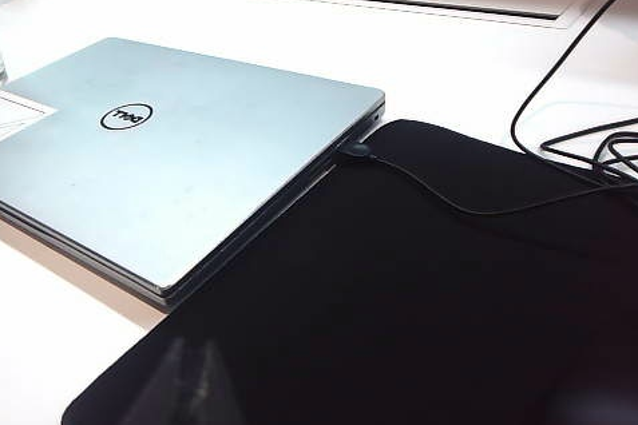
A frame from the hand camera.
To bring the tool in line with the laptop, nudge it left.
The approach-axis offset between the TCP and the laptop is 27.7 cm.
